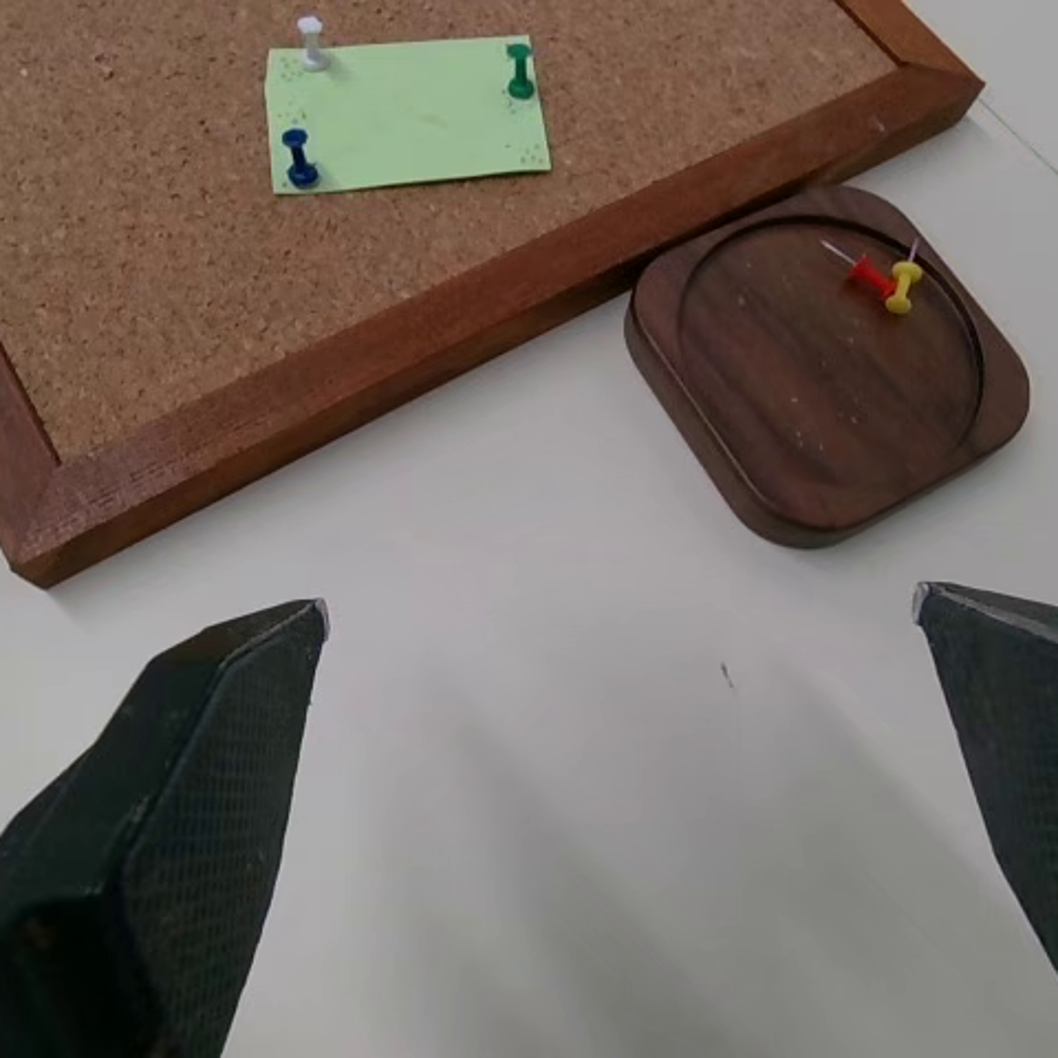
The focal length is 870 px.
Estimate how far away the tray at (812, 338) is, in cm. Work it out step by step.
True size ≈ 8.8 cm
Edges: (737, 224), (916, 497)
Size in the image = sqrt((916 - 737)^2 + (497 - 224)^2) = 326 px
Depth = focal length * true size / size in the image = 870 * 8.8 / 326 = 23.5 cm
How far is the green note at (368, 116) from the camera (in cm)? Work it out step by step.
True size ≈ 7.4 cm
Edges: (268, 122), (541, 107)
Size in the image = sqrt((541 - 268)^2 + (122 - 107)^2) = 273 px
Depth = focal length * true size / size in the image = 870 * 7.4 / 273 = 23.6 cm
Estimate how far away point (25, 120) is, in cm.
22.5
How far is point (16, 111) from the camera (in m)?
0.23
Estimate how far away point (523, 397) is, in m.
0.22
